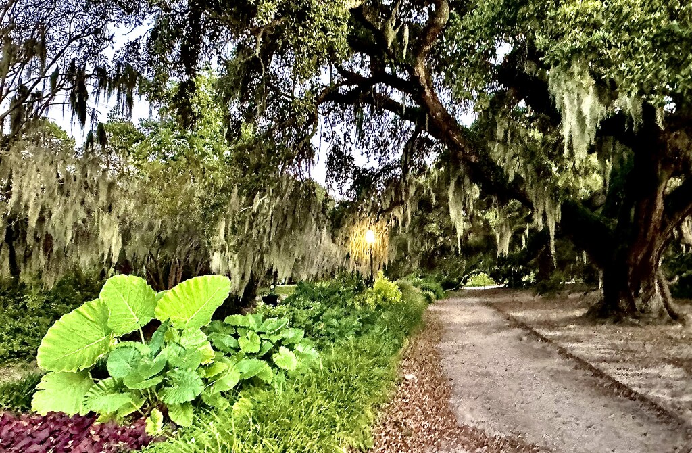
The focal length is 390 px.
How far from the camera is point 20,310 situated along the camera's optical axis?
22.7ft

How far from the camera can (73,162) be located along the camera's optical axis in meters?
6.12

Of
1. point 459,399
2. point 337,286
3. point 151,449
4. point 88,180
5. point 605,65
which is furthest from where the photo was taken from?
point 337,286

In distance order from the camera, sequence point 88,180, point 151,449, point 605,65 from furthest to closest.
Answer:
point 88,180, point 605,65, point 151,449

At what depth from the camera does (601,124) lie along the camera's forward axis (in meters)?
7.17

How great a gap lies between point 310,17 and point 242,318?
4012mm

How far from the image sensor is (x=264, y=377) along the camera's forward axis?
9.32 ft

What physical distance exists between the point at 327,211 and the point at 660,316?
7.21 meters

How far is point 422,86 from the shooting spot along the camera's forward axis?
6.43 m

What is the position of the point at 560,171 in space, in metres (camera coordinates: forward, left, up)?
(7.94, -4.41, 1.13)

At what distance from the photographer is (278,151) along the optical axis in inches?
285

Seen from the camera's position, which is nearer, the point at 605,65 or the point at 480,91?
the point at 605,65

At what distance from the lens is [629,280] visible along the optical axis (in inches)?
299

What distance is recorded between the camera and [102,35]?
679cm

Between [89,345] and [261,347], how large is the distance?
118 cm

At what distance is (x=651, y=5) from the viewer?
3967mm

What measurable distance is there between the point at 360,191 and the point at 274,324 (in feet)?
20.4

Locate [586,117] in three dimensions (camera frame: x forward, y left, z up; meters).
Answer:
(5.44, -3.38, 1.54)

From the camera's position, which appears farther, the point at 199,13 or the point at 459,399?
the point at 199,13

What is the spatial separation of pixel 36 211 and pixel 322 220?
5.41 metres

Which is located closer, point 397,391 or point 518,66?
point 397,391

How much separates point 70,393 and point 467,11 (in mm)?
6835

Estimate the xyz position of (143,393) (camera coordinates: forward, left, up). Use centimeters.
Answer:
(239, 125, -103)
